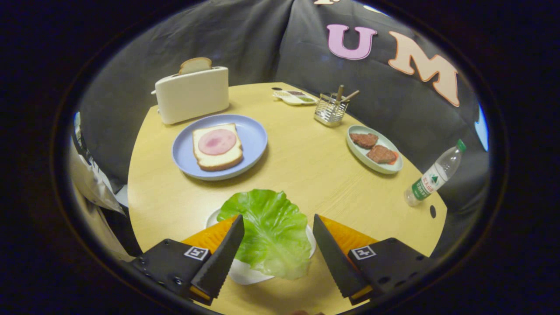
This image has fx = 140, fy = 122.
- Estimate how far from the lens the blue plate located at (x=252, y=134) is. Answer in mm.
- 329 millimeters
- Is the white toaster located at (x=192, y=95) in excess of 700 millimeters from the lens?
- No
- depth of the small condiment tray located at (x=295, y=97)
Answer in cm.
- 54.8 centimeters
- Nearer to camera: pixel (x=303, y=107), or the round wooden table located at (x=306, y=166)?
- The round wooden table located at (x=306, y=166)
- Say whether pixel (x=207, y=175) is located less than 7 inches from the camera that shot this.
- No
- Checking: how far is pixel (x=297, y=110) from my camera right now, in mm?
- 498 millimeters
